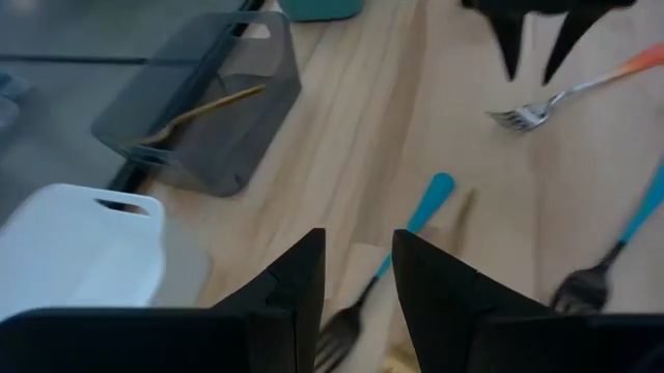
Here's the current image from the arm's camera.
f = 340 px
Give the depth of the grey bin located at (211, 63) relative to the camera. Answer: Roughly 17.4 inches
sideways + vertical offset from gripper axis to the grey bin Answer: Left: 6.9 inches, then up: 2.4 inches
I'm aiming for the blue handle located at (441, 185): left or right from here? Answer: Right
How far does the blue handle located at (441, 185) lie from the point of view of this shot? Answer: Roughly 11.4 inches
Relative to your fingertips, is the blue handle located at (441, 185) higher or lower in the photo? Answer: Higher
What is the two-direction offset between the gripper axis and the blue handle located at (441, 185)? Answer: Right: 3.2 inches, then down: 1.6 inches
